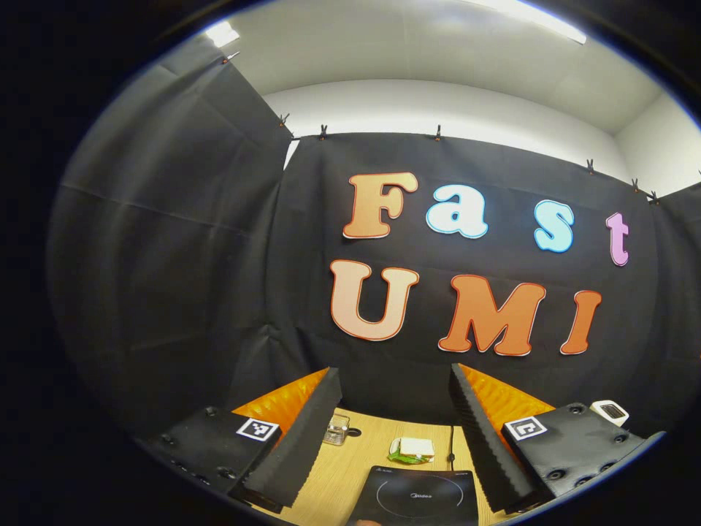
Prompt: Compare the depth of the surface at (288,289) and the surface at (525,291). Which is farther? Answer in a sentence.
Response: Depth comparison of the surface at (288,289) and the surface at (525,291): the farther is the surface at (288,289).

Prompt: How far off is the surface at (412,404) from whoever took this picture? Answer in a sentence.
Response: The picture puts the surface at (412,404) at a depth of 72.7 cm.

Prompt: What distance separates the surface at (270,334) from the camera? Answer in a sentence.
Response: Along the camera's viewing axis, the surface at (270,334) is 92.7 cm out.

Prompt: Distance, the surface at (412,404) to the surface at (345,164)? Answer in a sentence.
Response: The distance separating the surface at (412,404) and the surface at (345,164) is roughly 114.5 cm.

